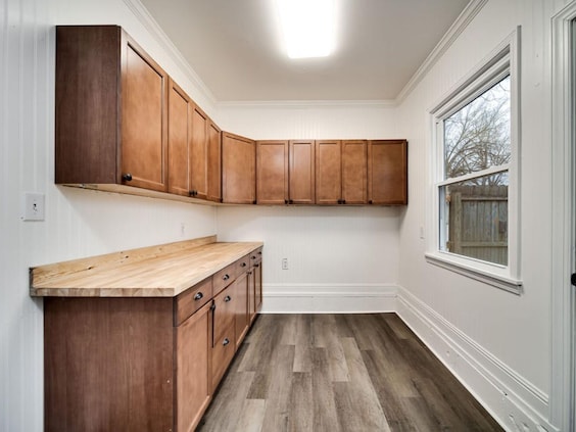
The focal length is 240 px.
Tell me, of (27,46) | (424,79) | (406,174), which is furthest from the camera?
(406,174)

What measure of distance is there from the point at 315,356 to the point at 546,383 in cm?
152

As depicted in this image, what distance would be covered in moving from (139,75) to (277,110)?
206 centimetres

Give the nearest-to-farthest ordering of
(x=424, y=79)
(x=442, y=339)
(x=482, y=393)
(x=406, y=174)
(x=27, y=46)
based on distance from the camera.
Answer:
1. (x=27, y=46)
2. (x=482, y=393)
3. (x=442, y=339)
4. (x=424, y=79)
5. (x=406, y=174)

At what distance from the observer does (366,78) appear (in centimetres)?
261

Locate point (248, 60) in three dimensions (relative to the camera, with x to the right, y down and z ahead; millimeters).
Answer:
(-373, -1522, 2387)

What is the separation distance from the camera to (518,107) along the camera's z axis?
130cm

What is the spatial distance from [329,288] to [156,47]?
309 cm

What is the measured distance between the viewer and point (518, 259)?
130 centimetres

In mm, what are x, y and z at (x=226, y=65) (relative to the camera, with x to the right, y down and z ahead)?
(-616, -1529, 2496)

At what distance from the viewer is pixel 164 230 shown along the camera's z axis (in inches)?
88.3

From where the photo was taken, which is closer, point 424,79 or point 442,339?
point 442,339

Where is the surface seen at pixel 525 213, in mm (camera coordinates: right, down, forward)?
(1342, -11, 1264)

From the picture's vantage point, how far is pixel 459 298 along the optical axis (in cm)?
181

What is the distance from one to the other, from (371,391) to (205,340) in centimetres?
123

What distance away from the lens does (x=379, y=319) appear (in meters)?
2.89

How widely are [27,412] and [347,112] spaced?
11.9ft

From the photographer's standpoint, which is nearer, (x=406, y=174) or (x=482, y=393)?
(x=482, y=393)

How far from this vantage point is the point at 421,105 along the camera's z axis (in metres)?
2.50

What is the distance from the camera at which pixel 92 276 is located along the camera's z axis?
53.5 inches

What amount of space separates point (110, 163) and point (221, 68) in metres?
1.81

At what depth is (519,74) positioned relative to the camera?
1293mm

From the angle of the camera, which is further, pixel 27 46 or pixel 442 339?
pixel 442 339
